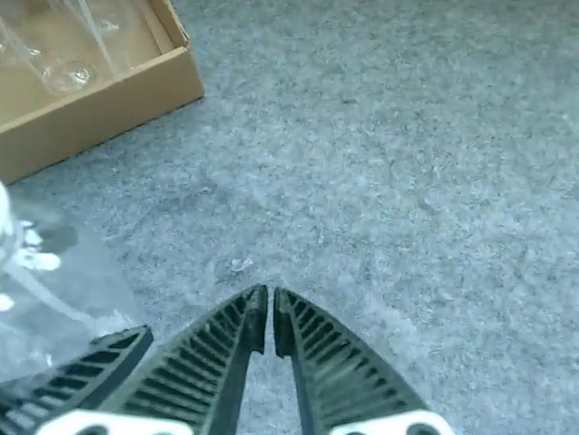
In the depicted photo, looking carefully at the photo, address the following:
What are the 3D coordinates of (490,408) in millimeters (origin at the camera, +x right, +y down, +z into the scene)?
(92, 87, 186)

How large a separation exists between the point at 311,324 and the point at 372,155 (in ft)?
0.54

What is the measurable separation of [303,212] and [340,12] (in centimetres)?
16.3

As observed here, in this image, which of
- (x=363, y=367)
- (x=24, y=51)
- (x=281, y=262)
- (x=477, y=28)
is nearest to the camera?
(x=363, y=367)

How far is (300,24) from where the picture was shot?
0.982 feet

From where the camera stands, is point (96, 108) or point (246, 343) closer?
point (246, 343)

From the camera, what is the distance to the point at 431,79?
26.8cm

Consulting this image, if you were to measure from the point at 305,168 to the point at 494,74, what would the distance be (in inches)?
5.45

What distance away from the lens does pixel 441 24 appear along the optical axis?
0.29m

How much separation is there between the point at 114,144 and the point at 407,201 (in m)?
0.19

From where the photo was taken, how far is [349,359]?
0.10m

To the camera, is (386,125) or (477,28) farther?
(477,28)

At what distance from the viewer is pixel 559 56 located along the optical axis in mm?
265

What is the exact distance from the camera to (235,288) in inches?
8.72

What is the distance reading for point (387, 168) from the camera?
0.799 feet

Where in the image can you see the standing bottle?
(34,271)

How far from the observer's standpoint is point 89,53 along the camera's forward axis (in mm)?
305

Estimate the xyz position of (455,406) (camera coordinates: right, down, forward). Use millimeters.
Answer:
(76, 87, 188)
